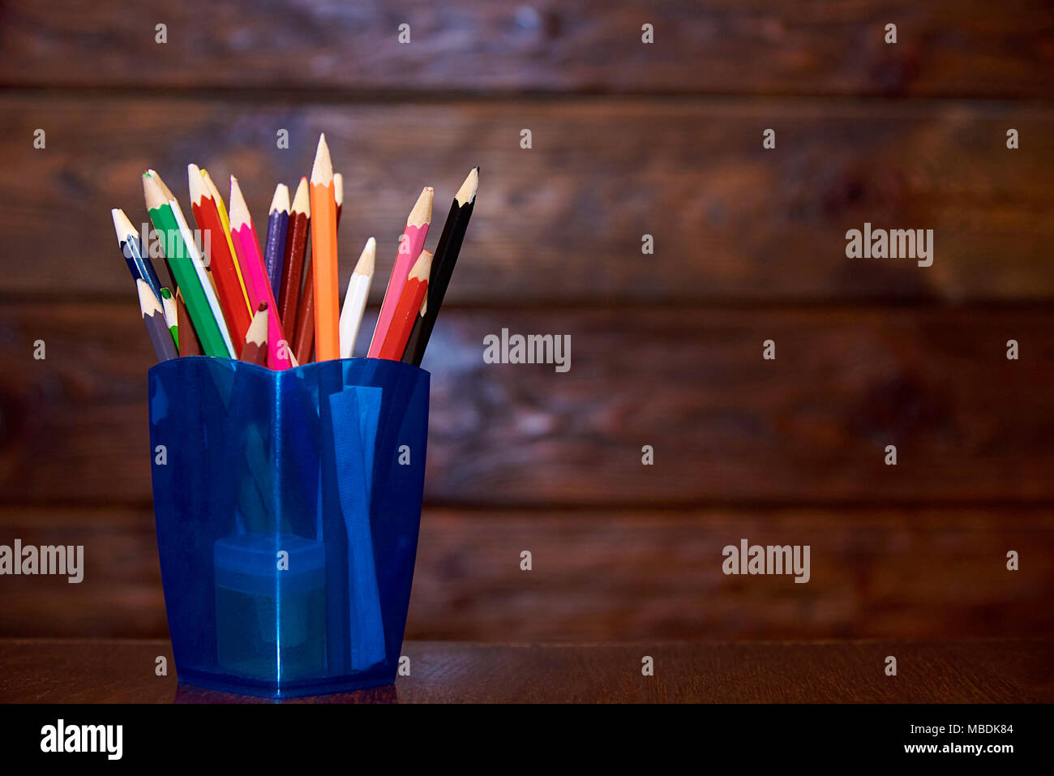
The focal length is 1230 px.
1. Compute the depth of the red pencil at (218, 257) in camera coordinates. Report lengths in mm.
355 mm or so.
2. Estimate depth: the blue plastic pencil holder at (288, 518). Report lengths in mm.
339 mm.
3. Next, the distance between the pink pencil at (256, 276) and the blue plastic pencil holder at (288, 518). Report lengths in mm.
~72 mm
4. The surface at (925, 33) is how far from the camera? Report lengths in mm.
Looks like 460 mm.
5. Where along the depth axis is the orange pencil at (323, 255), counting from the camera? Report lengths in mm.
363 mm or so.
6. what is distance of the pink pencil at (256, 276) to the camera
Report lengths in mm.
It's roughly 357 mm from the lens.
7. What's the distance to the green pencil at (185, 269) from the camera position? Report lengths in mm.
Looks like 352 mm.
